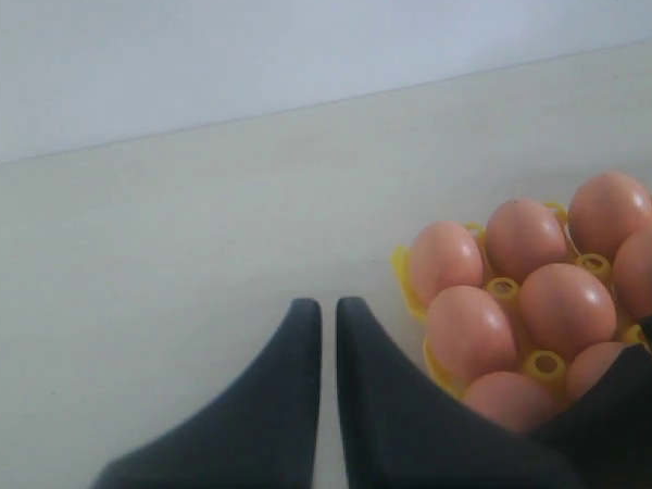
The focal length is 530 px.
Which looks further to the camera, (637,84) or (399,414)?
(637,84)

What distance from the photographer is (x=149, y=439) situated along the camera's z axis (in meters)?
0.333

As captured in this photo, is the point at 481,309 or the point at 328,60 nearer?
the point at 481,309

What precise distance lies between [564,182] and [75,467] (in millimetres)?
401

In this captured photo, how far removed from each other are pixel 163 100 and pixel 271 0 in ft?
0.533

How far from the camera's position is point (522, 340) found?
0.958ft

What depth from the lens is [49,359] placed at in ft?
1.305

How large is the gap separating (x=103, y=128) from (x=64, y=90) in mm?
56

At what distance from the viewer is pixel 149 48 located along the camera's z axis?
0.536 m

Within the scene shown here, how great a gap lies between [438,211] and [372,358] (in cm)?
35.8

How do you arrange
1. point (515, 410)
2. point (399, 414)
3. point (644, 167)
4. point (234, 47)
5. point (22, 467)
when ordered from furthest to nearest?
1. point (234, 47)
2. point (644, 167)
3. point (22, 467)
4. point (515, 410)
5. point (399, 414)

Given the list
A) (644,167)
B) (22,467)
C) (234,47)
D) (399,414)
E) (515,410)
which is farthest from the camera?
(234,47)

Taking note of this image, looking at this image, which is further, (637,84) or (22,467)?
(637,84)

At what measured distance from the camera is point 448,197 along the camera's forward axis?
44.5 cm

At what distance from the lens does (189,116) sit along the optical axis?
59.7 cm

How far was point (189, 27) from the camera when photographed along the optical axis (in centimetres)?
52.4

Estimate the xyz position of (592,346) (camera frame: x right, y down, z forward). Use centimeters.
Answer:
(12.6, 4.8, 25.8)

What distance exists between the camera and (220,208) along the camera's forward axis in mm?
491

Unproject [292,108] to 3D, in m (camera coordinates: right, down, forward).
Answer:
(-0.038, -0.155, 0.599)

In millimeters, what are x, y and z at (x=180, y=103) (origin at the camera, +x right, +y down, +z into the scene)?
(-160, -155, 584)

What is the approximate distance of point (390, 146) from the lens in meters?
0.519

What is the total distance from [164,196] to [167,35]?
0.162 meters

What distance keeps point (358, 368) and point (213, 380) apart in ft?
0.944
